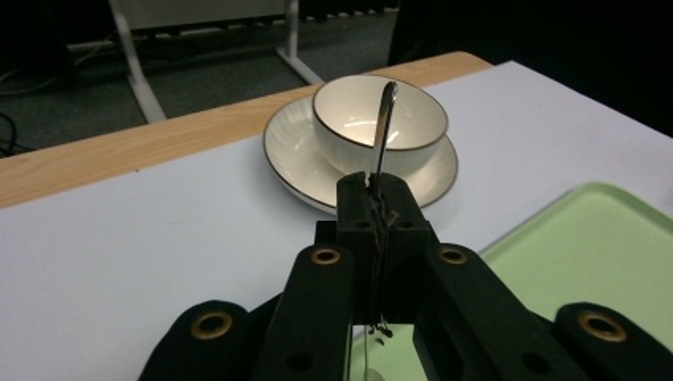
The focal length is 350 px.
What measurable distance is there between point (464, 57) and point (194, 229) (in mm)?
562

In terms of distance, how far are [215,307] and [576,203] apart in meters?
0.383

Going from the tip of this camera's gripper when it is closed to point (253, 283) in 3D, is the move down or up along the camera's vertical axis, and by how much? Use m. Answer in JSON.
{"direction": "down", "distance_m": 0.058}

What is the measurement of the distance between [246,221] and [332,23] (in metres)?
2.349

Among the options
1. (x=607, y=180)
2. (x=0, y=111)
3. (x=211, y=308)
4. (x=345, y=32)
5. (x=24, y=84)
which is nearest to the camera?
(x=211, y=308)

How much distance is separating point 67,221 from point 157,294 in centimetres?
10.4

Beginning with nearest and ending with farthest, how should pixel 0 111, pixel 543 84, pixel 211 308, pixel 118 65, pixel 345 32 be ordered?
pixel 211 308 < pixel 543 84 < pixel 0 111 < pixel 118 65 < pixel 345 32

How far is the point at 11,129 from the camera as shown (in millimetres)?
1248

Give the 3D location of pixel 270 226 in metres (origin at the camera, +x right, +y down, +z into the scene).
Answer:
(-0.054, 0.029, 0.281)

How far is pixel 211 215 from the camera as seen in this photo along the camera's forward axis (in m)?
0.282

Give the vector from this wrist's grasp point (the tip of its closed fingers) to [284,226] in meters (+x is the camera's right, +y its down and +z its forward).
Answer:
(-0.052, 0.021, 0.169)

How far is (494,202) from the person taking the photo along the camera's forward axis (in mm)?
333

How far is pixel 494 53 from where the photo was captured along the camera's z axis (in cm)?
124.5

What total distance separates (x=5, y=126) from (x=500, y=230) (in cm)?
168.1

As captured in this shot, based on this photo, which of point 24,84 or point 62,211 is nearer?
point 62,211

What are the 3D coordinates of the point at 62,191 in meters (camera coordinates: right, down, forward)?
(-0.244, 0.000, 0.304)

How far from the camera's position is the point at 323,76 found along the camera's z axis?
176.8 cm

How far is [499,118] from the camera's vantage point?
0.449 metres

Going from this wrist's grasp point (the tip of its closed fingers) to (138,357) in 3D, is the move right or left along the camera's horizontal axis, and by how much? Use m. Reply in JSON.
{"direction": "left", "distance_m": 0.126}

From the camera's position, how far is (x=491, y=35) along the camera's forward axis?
124.4 cm

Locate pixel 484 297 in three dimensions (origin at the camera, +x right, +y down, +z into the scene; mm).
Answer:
(27, 19, 62)

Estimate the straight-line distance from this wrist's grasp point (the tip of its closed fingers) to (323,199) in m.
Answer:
0.187

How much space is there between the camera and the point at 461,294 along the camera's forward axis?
63mm

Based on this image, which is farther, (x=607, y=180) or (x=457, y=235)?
(x=607, y=180)

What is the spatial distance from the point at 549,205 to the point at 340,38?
2.064m

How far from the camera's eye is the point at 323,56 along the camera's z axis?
194.1cm

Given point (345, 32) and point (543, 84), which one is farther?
point (345, 32)
